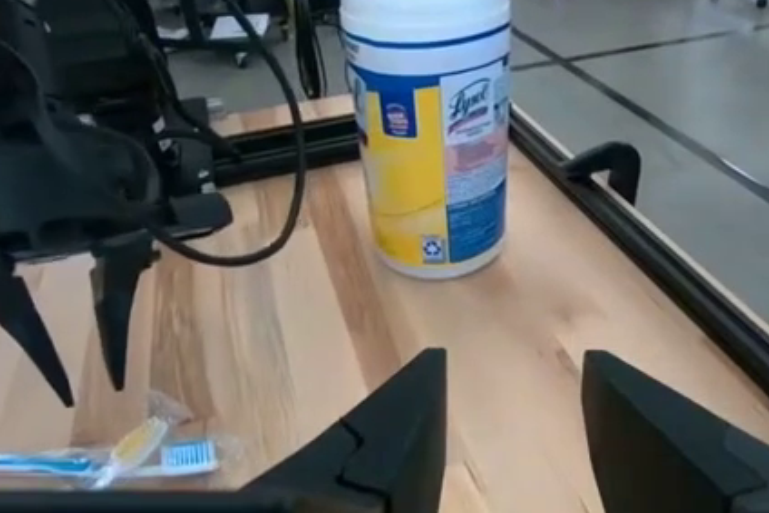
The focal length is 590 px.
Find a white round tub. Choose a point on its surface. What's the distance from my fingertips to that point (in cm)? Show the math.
Where the fingertips would meet: pixel (516, 372), depth ≈ 10.9 cm
White round tub: pixel (427, 113), depth ≈ 36.3 cm
Ahead = object depth − fingertip depth = 36.3 − 10.9 = 25.4 cm
Right of the fingertips ≈ -3.0 cm
Down from the fingertips ≈ -11.6 cm
Straight-line distance = √(ahead² + right² + down²) = √(25.4² + (-3.0)² + (-11.6)²) = 28.1 cm
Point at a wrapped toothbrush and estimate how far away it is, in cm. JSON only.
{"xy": [60, 461], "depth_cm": 33.1}
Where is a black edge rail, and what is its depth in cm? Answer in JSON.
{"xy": [708, 316], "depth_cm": 39.3}
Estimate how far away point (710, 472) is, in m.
0.062
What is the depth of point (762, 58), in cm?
310.2
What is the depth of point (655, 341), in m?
0.393
